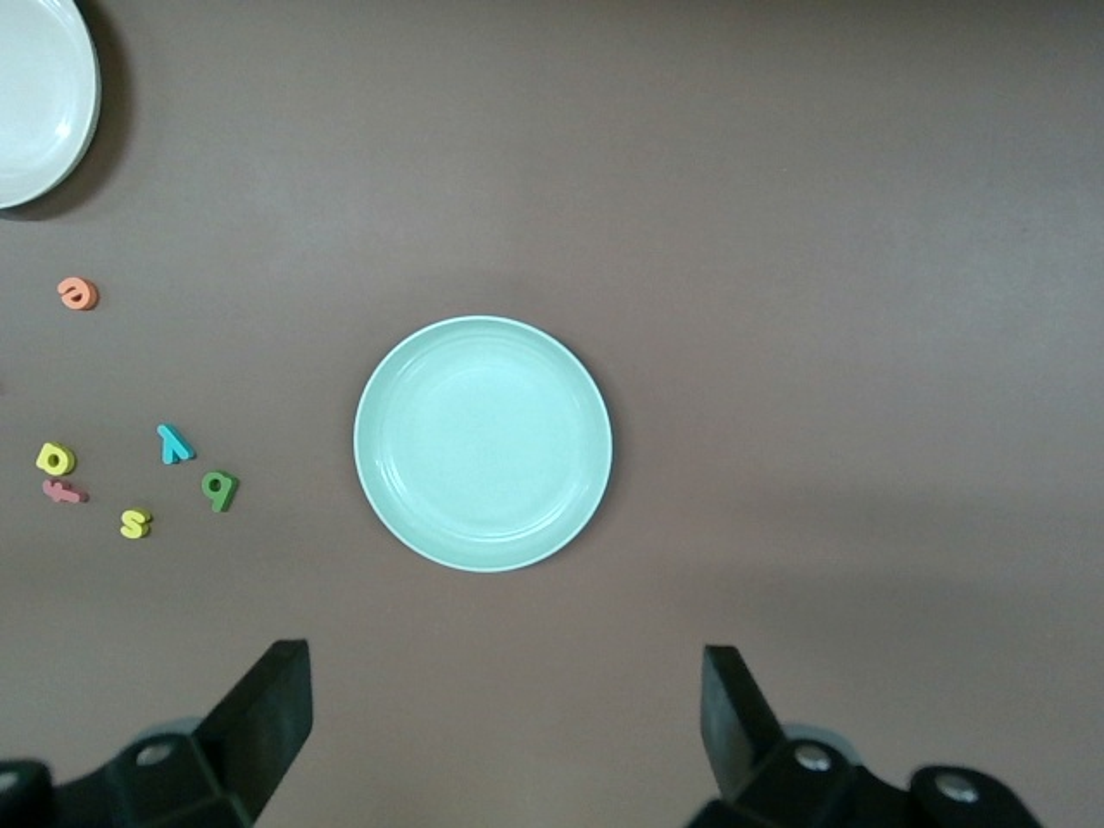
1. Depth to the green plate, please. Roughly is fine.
about 529 mm
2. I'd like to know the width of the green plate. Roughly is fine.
about 200 mm
